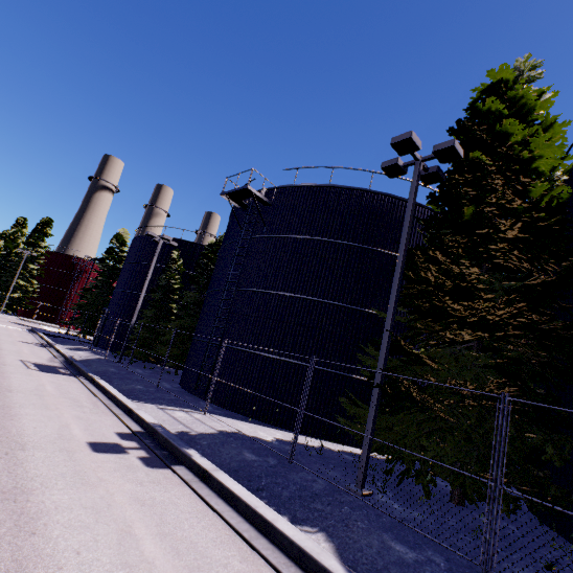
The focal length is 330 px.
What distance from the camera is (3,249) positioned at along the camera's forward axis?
5398 centimetres

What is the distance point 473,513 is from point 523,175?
10.8 meters

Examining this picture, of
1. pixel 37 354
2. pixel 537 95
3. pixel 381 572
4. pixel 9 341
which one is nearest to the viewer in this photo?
pixel 381 572

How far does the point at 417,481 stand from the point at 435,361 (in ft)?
11.0

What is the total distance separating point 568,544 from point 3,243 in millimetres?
73445

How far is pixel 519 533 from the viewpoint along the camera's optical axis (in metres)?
8.40

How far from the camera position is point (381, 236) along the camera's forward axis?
16.6 meters

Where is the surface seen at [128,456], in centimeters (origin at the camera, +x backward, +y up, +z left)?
(-740, -381, 354)

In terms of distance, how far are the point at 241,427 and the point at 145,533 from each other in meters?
8.37

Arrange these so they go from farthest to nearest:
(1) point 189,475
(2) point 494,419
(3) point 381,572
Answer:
(2) point 494,419 > (1) point 189,475 > (3) point 381,572

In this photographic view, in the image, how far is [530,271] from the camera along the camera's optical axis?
10724 millimetres

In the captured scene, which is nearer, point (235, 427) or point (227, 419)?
point (235, 427)

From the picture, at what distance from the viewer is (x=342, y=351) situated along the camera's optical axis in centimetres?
1531

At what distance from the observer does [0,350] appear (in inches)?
682

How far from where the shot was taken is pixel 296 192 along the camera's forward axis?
60.1 ft

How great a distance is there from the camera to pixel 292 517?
22.4 feet

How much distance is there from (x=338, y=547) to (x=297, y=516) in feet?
4.41

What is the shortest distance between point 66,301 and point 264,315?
54369mm

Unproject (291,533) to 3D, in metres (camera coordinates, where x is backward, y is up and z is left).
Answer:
(-5.12, -3.86, -0.07)

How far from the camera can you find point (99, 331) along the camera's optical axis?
33550 mm

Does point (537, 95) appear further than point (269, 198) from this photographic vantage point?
No

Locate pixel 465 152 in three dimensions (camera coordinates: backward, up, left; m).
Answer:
(-11.55, 4.59, -6.14)

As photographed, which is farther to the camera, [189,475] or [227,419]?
[227,419]
